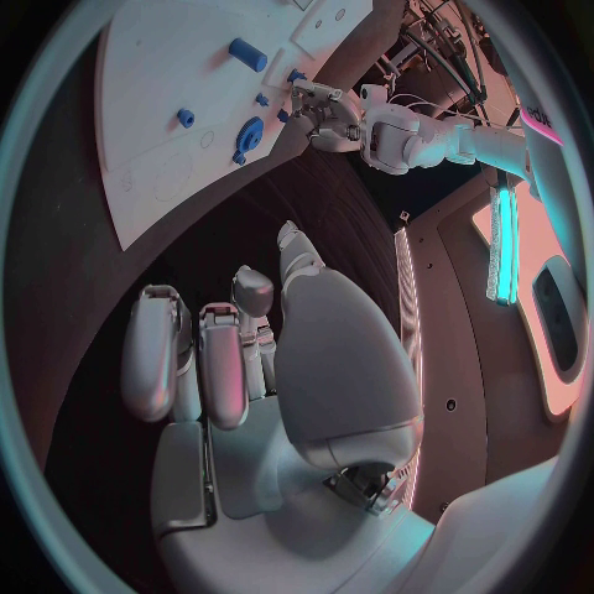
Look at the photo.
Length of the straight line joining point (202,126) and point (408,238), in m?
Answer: The distance is about 2.956 metres.
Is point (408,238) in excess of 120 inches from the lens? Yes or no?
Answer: no
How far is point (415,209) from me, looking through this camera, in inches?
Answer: Approximately 88.1 inches.
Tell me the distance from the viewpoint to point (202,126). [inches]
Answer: Point (202,126) sits about 5.4 inches away.
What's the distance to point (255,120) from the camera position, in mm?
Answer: Point (255,120) sits about 216 millimetres away.
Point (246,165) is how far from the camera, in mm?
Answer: Roughly 350 millimetres from the viewpoint.
